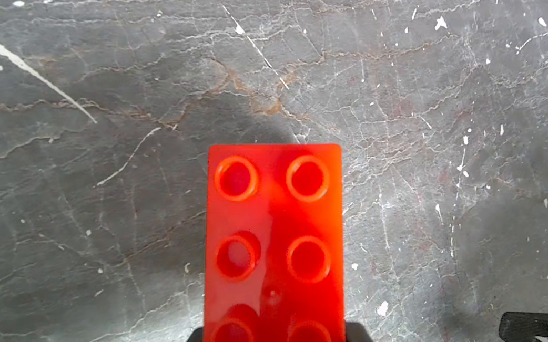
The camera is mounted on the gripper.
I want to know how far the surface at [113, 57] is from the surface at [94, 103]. 0.8 in.
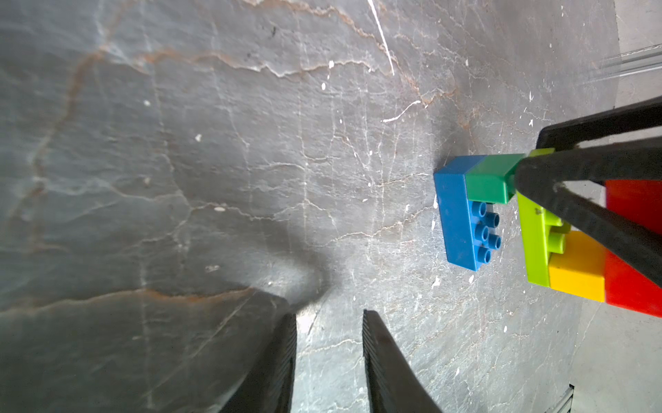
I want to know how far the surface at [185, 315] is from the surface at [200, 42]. 3.2 in.
